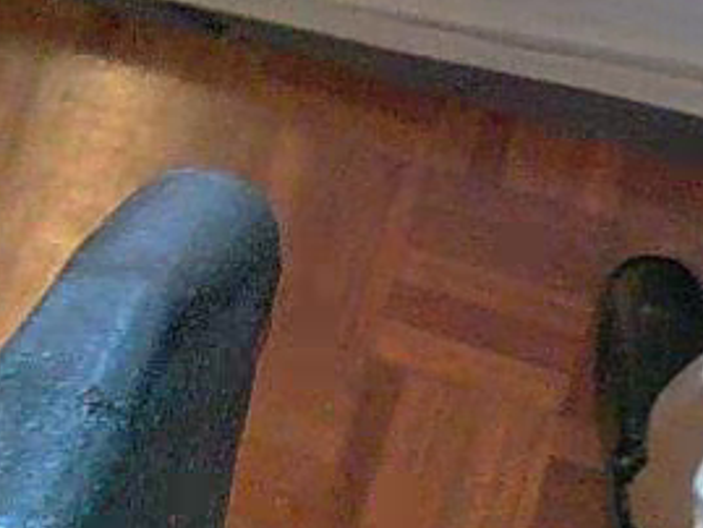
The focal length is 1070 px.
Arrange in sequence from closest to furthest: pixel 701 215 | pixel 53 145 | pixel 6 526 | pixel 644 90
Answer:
pixel 6 526 → pixel 644 90 → pixel 701 215 → pixel 53 145

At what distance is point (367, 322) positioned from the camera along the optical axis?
2.359 ft

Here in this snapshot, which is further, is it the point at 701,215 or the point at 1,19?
the point at 1,19

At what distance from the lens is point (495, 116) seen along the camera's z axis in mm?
697

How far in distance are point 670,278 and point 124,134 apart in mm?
383

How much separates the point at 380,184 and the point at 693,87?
344 mm

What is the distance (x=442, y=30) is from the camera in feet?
1.360

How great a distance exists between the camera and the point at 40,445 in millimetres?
66

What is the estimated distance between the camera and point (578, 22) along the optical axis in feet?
1.175

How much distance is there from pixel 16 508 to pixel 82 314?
0.016 m

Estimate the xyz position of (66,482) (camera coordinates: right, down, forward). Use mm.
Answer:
(-16, 12, 64)

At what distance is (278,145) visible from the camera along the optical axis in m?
0.729

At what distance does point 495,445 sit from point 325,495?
0.119 metres

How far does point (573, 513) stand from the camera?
689mm

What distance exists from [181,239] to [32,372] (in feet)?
0.065

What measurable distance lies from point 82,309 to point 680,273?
631mm

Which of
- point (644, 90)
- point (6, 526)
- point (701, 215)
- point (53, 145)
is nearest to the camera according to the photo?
point (6, 526)

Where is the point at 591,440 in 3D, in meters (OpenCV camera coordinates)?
(0.156, 0.115, 0.685)

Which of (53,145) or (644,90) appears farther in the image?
(53,145)

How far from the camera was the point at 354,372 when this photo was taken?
0.722 m

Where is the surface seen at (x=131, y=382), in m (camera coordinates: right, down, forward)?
(-0.014, 0.007, 0.071)

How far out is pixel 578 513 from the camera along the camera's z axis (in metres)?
0.689

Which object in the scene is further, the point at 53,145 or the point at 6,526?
the point at 53,145
